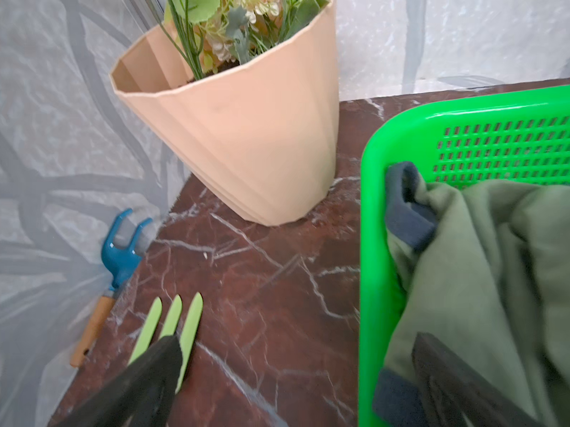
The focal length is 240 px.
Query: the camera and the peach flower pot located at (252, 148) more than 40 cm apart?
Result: No
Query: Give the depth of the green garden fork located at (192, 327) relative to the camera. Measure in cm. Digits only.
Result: 25.6
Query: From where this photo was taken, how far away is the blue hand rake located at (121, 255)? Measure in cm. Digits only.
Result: 36.5
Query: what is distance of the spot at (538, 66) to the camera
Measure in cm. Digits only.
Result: 31.7
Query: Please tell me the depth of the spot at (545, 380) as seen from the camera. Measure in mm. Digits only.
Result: 86
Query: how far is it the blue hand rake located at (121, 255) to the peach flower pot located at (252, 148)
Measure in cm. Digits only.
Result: 29.9
